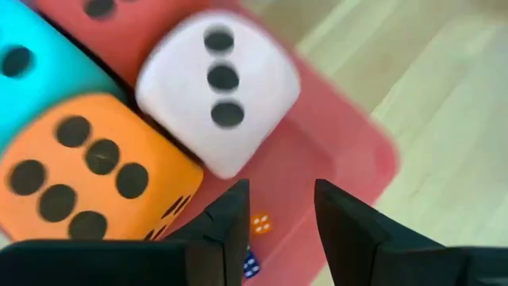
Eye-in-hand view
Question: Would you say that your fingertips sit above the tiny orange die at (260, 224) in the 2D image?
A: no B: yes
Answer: B: yes

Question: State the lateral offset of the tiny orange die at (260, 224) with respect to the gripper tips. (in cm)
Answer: left: 0.7 centimetres

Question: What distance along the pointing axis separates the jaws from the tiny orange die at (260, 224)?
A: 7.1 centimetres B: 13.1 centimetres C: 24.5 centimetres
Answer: A: 7.1 centimetres

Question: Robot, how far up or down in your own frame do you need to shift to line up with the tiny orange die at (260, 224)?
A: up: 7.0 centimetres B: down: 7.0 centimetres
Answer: B: down: 7.0 centimetres

